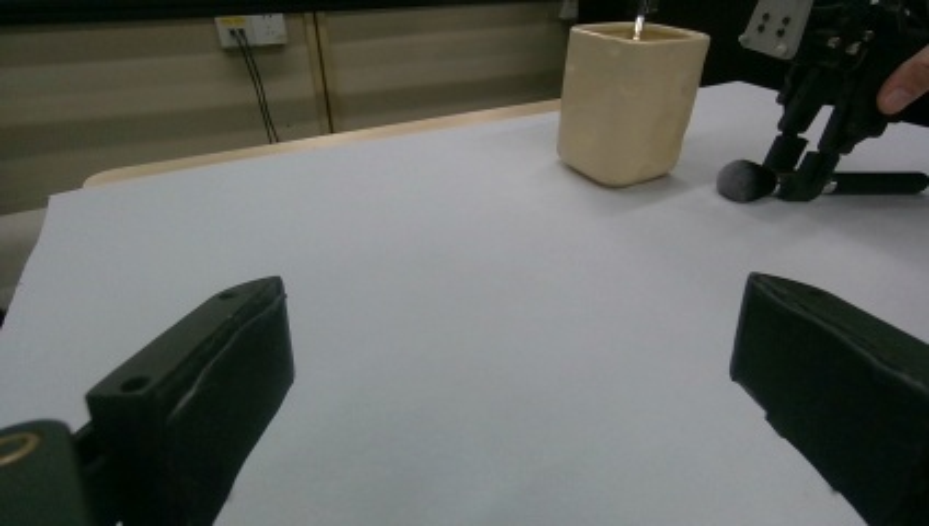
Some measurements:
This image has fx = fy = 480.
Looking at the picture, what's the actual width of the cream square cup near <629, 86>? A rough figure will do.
Around 4 in across.

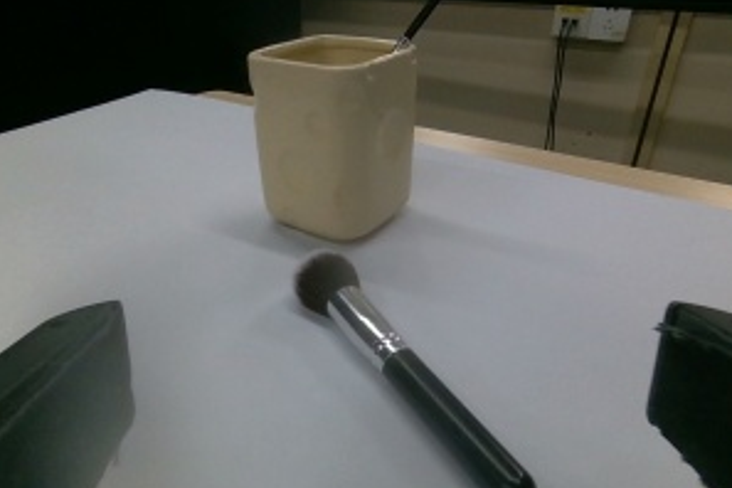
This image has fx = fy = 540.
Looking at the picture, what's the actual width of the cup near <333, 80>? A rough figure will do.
Around 4 in across.

